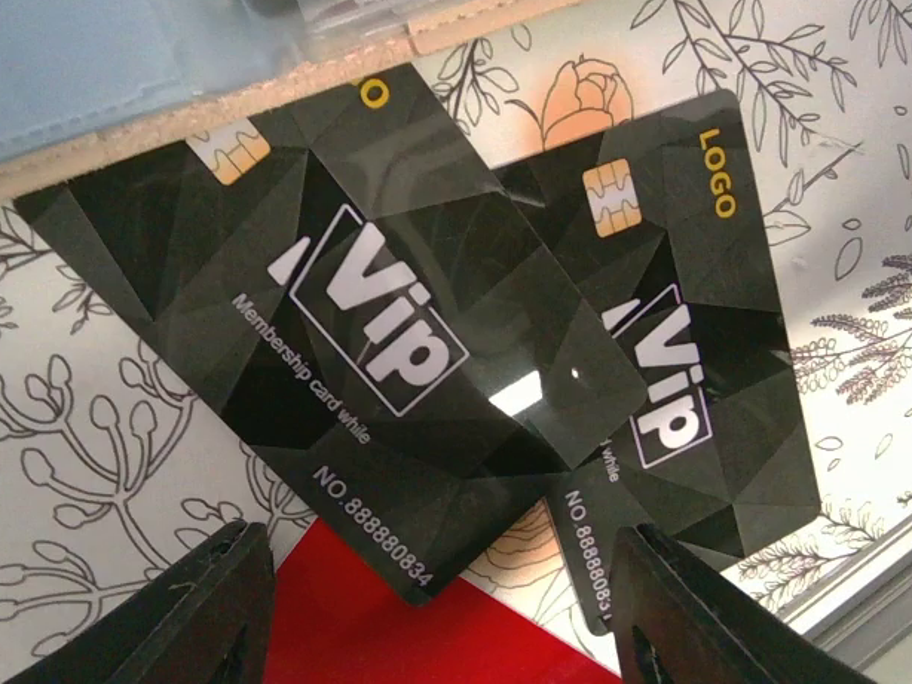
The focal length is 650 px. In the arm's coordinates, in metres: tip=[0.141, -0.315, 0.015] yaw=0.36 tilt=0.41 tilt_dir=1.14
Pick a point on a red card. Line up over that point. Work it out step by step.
Red card: pixel (394, 626)
Spot straight below the gripper: (428, 532)
Offset right in the picture: about -0.006 m
Offset up in the picture: about -0.016 m
Picture right, in the arm's axes = (cos(yaw), sin(yaw)) = (cos(0.36), sin(0.36)) = (0.936, 0.352)
Picture up, in the arm's axes = (-sin(yaw), cos(yaw)) = (-0.352, 0.936)
Move = offset right * picture right + offset up * picture up = -0.006 * (0.936, 0.352) + (-0.016) * (-0.352, 0.936) = (0.000, -0.017) m
Goal = tip + move = (0.141, -0.315) + (0.000, -0.017) = (0.141, -0.332) m
Length of the move = sqrt(0.000^2 + (-0.017)^2) = 0.017 m
Lined up before moving (within 0.02 m)? 0.017 < 0.02, so yes
